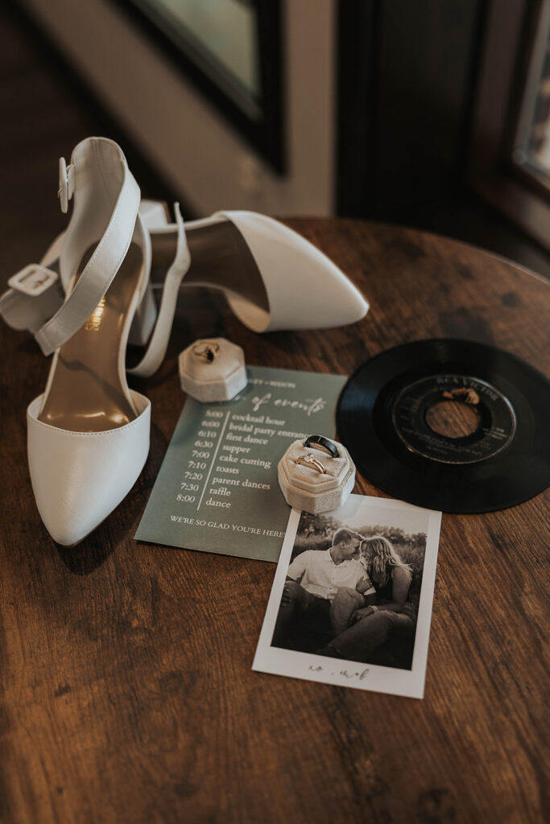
How far apart, point to point, are the white high heel shoe located at column 90, row 348 and the nude shoe insole located at column 95, row 361?
Answer: 1.0 cm.
What distance is the white high heel shoe located at column 90, row 348 from the camera at?
(a) 157.3 cm
(b) 72.0 cm
Answer: (b) 72.0 cm
what is distance of the wedding schedule card to the camera
(a) 67.9 cm
(b) 19.8 cm
(c) 36.7 cm
Answer: (a) 67.9 cm
